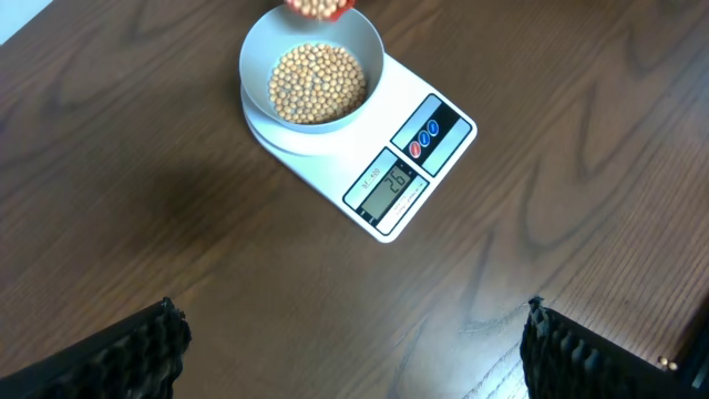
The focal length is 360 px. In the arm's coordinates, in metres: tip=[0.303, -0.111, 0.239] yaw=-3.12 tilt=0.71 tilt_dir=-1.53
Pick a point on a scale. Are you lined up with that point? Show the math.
Scale: pixel (374, 164)
Going straight down, the gripper lands at: (357, 302)
Gap right in the image ~ 0.016 m
Gap up in the image ~ 0.127 m
Image right, in the arm's axes = (cos(yaw), sin(yaw)) = (cos(-3.12), sin(-3.12)) = (-1.000, -0.022)
Image up, in the arm's axes = (-sin(yaw), cos(yaw)) = (0.022, -1.000)
Move = gap right * image right + gap up * image up = 0.016 * (-1.000, -0.022) + 0.127 * (0.022, -1.000) = (-0.013, -0.127) m
New position = tip + move = (0.303, -0.111) + (-0.013, -0.127) = (0.290, -0.238) m
Distance to move = sqrt((-0.013)**2 + (-0.127)**2) = 0.128 m
Lined up (within 0.02 m)? 0.128 >= 0.02, so no
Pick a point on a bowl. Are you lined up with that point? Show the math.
Bowl: pixel (281, 31)
Going straight down, the gripper lands at: (357, 302)
Gap right in the image ~ -0.070 m
Gap up in the image ~ 0.236 m
Image right, in the arm's axes = (cos(yaw), sin(yaw)) = (cos(-3.12), sin(-3.12)) = (-1.000, -0.022)
Image up, in the arm's axes = (-sin(yaw), cos(yaw)) = (0.022, -1.000)
Move = gap right * image right + gap up * image up = -0.070 * (-1.000, -0.022) + 0.236 * (0.022, -1.000) = (0.075, -0.234) m
New position = tip + move = (0.303, -0.111) + (0.075, -0.234) = (0.378, -0.345) m
Distance to move = sqrt(0.075**2 + (-0.234)**2) = 0.246 m
Lined up (within 0.02 m)? 0.246 >= 0.02, so no
